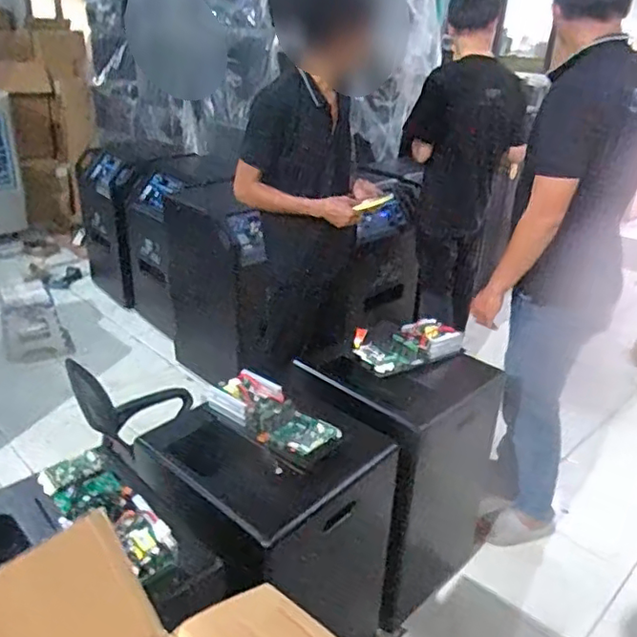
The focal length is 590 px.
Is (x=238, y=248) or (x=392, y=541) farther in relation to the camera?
(x=238, y=248)

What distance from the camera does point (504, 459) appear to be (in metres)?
1.853

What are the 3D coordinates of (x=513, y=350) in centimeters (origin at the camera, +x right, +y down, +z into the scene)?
(58.2, 9.7, 176.6)

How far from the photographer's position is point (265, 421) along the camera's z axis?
1.267m

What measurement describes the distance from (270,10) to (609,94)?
5.712 ft

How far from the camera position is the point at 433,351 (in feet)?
5.048

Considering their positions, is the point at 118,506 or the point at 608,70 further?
the point at 608,70

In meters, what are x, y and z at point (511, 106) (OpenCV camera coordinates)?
(0.746, -0.820, 2.285)

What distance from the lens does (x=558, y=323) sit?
1.679 meters

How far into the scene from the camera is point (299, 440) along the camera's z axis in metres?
1.199

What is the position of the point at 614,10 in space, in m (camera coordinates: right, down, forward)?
(0.722, -0.753, 1.444)

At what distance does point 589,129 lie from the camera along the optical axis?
58.62 inches

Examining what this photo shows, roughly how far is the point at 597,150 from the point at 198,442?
120.8 centimetres

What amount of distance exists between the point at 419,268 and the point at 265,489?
5.751 feet

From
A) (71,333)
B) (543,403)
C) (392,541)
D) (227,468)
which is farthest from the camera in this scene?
(71,333)

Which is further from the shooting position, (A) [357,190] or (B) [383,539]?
(A) [357,190]

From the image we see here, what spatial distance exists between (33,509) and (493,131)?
81.41 inches

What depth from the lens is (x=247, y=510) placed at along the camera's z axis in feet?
3.844

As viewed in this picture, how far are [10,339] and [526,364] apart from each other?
218.4 centimetres

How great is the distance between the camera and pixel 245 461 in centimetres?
124.1

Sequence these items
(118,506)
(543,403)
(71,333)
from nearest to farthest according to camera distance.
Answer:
(118,506) → (543,403) → (71,333)

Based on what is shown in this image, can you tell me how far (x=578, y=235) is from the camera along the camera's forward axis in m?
1.594

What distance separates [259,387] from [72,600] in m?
0.683
